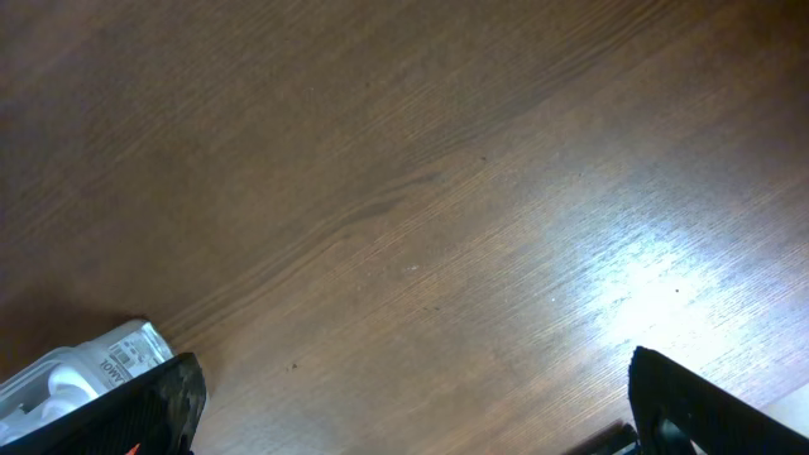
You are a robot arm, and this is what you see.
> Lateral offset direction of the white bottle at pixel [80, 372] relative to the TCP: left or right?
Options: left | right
left
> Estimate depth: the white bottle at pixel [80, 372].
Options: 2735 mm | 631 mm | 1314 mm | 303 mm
303 mm
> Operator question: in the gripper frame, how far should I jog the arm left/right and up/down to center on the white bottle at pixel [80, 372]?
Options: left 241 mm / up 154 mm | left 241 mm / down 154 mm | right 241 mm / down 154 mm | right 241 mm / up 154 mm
left 241 mm / down 154 mm
